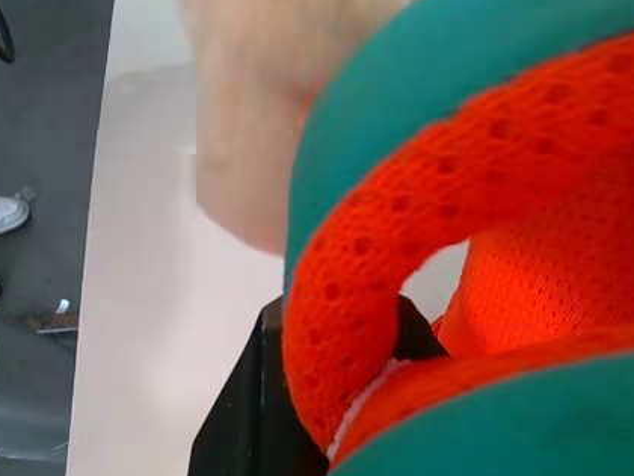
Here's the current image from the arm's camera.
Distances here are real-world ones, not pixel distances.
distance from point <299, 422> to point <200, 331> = 24 centimetres
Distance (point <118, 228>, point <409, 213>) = 29 centimetres
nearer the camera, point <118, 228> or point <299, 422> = point <299, 422>
